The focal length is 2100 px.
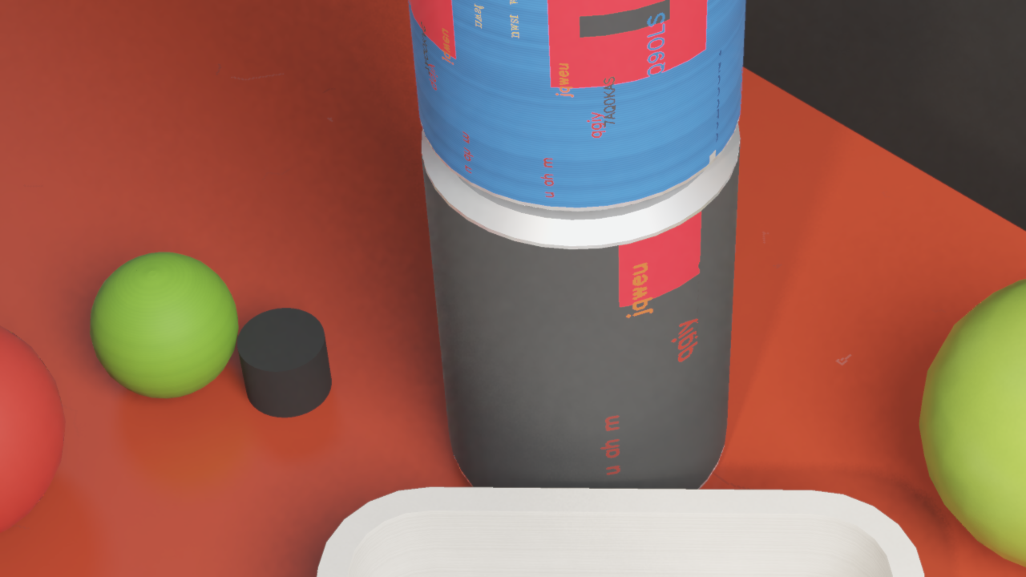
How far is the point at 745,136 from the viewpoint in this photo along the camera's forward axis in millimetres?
644

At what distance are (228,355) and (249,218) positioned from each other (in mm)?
72

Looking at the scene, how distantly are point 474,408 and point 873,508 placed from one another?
0.329 ft

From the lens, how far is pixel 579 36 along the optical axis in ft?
1.388

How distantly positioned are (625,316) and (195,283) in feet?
0.444

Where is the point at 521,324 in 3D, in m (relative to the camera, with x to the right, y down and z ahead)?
(0.002, 0.008, 0.483)

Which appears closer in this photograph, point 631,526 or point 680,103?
point 680,103

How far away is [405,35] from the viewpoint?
686 millimetres

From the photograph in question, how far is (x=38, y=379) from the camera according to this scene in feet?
1.732

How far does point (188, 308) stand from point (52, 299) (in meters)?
0.072

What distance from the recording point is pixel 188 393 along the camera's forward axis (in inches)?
22.36

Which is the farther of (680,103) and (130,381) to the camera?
(130,381)

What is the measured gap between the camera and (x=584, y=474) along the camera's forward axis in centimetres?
51.7

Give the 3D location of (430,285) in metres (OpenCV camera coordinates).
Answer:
(-0.024, -0.001, 0.604)

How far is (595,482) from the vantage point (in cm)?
51.9

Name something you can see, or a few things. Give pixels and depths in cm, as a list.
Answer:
- ball [163,325]: 55.0 cm

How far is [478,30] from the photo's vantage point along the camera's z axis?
43.0cm
